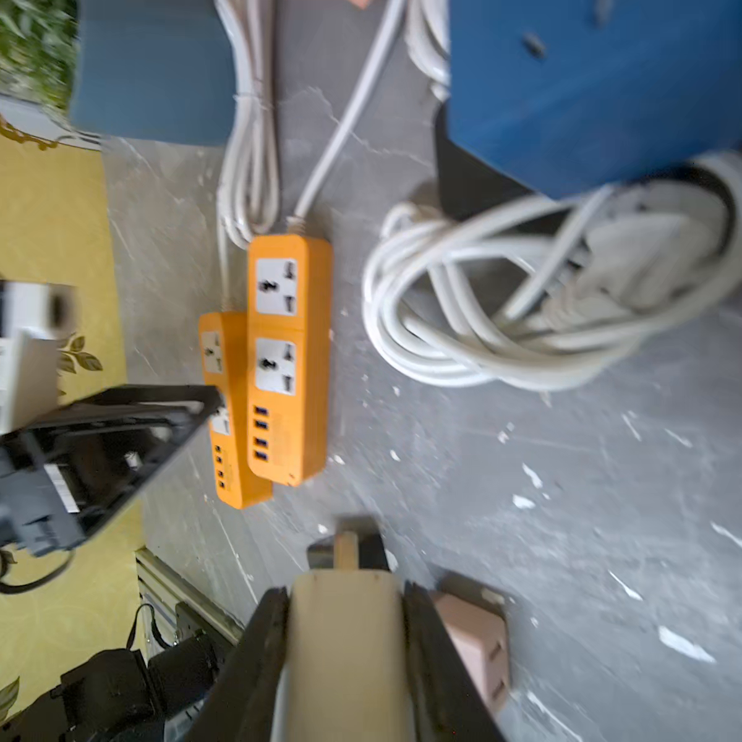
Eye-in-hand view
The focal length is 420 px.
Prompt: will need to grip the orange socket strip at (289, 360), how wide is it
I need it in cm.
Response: 6.0 cm

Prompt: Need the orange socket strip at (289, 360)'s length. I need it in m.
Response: 0.161 m

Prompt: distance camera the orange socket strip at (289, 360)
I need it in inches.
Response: 11.1 in

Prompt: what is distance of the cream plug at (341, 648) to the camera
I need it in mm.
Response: 79 mm

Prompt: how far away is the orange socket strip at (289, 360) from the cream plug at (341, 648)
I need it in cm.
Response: 21.3 cm

